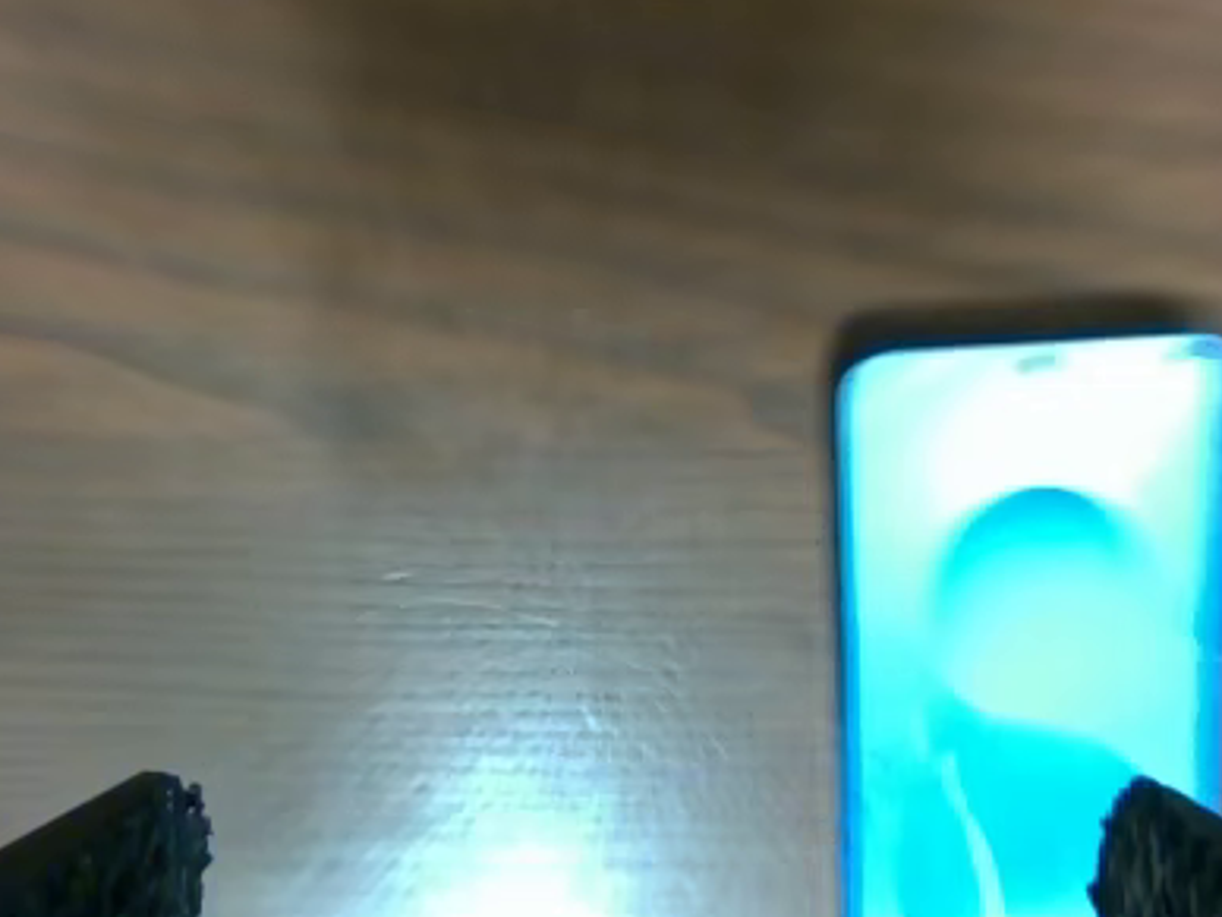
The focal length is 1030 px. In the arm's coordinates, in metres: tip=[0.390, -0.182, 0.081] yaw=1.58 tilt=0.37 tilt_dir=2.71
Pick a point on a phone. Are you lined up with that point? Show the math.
Phone: at (1040, 420)
Going straight down, the gripper lands at: (572, 594)
Gap right in the image ≈ 0.084 m
Gap up in the image ≈ 0.031 m
Image right, in the arm's axes = (cos(yaw), sin(yaw)) = (cos(1.58), sin(1.58)) = (-0.009, 1.000)
Image up, in the arm's axes = (-sin(yaw), cos(yaw)) = (-1.000, -0.009)
Move = gap right × image right + gap up × image up = 0.084 × (-0.009, 1.000) + 0.031 × (-1.000, -0.009) = (-0.032, 0.084) m
New position = tip + move = (0.390, -0.182) + (-0.032, 0.084) = (0.358, -0.098) m
Distance to move = √((-0.032)² + 0.084²) = 0.090 m
Lined up (within 0.02 m)? 0.090 ≥ 0.02, so no
